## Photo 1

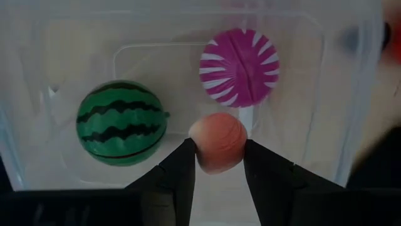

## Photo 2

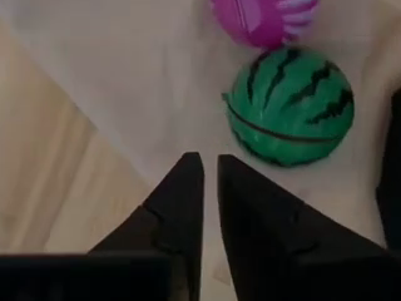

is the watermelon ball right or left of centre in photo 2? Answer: right
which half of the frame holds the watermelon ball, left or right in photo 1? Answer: left
